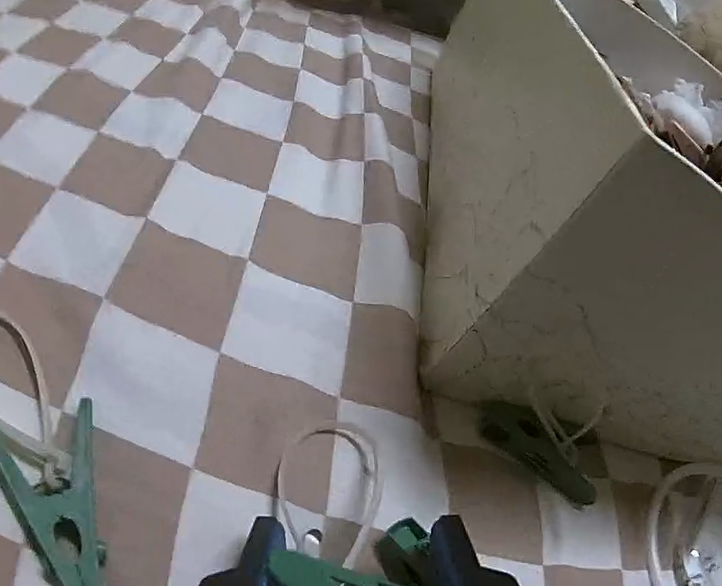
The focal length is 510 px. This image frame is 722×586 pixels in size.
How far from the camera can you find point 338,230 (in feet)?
0.65

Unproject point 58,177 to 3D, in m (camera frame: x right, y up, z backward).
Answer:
(-0.111, 0.049, -0.163)

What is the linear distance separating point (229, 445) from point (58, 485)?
0.160ft

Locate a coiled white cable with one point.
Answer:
(713, 555)

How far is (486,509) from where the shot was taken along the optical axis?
0.15m

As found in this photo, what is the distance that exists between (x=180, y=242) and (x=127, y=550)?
0.335 feet

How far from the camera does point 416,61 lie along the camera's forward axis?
339mm

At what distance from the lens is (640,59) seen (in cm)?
29.4

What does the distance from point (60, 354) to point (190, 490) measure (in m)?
0.06

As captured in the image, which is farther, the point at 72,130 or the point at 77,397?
the point at 72,130

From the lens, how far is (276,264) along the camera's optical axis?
0.581 feet

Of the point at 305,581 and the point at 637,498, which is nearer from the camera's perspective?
the point at 305,581

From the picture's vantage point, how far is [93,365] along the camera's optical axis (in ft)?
0.42

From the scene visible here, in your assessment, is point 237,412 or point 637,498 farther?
point 637,498

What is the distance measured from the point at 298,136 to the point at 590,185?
154 mm

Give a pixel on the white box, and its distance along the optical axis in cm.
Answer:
(647, 300), 12.8 cm

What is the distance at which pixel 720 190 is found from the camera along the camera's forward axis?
0.314 feet

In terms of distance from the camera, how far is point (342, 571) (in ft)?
0.33

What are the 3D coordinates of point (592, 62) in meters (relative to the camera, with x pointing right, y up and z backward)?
(0.060, 0.065, -0.116)
